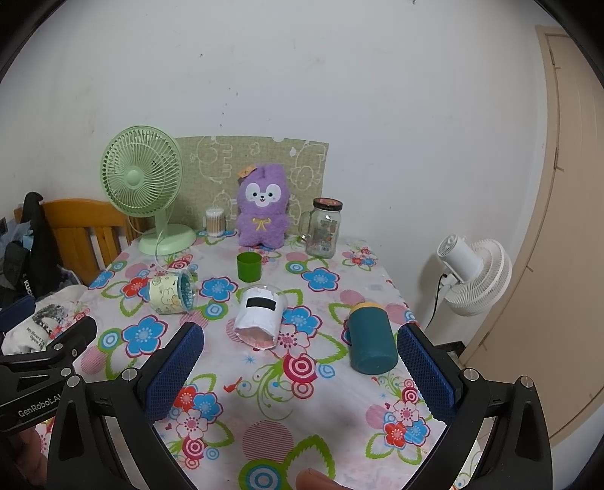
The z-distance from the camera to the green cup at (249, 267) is 45 cm.
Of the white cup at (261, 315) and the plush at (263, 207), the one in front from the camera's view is the white cup.
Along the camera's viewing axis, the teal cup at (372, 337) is 30 cm out.
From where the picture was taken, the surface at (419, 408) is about 24 cm away.
